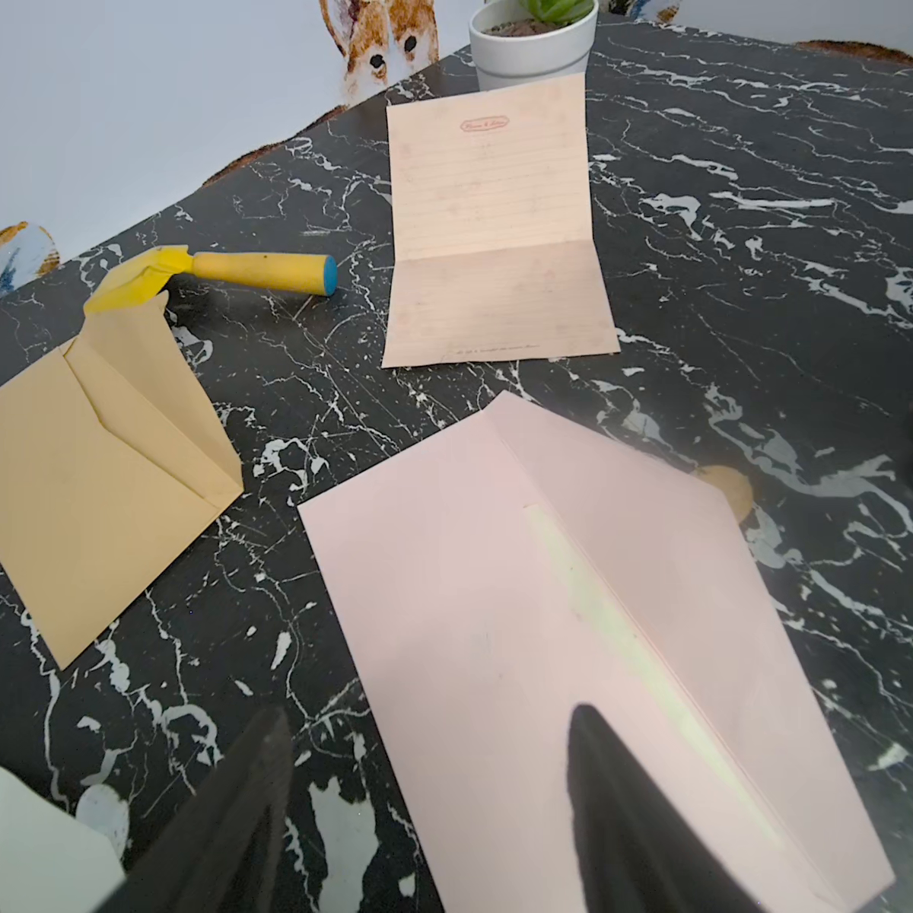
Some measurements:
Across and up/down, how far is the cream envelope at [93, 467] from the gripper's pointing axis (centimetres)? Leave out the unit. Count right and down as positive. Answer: [-19.6, +5.7]
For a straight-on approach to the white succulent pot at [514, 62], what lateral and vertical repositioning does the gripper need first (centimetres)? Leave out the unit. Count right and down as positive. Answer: [+5.9, -15.0]
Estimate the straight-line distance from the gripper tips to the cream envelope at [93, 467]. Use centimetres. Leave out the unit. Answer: 28.4
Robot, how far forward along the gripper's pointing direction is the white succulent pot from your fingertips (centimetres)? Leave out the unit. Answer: 36.8
